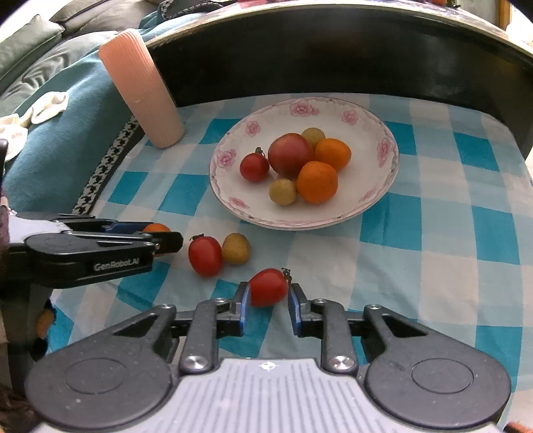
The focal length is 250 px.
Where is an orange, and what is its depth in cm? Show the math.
Position in the image: (317, 182)
Opposite edges: (309, 203), (325, 163)
Span in the image = √((325 − 309)² + (203 − 163)²) = 43 px
Real span ≈ 3.6 cm
Distance from the camera = focal length × real span / span in the image = 250 × 3.6 / 43 = 20.9 cm
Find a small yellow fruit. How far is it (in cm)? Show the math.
Position in the image: (236, 245)
Opposite edges: (236, 232), (236, 264)
Span in the image = 264 − 232 = 32 px
Real span ≈ 2.6 cm
Distance from the camera = focal length × real span / span in the image = 250 × 2.6 / 32 = 20.3 cm
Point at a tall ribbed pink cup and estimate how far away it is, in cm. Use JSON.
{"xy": [125, 56], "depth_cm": 20.4}
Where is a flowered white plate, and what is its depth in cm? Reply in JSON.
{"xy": [370, 172], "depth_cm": 21.5}
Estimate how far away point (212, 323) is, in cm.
8.0
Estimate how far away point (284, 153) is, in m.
0.216
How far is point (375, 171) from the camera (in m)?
0.210
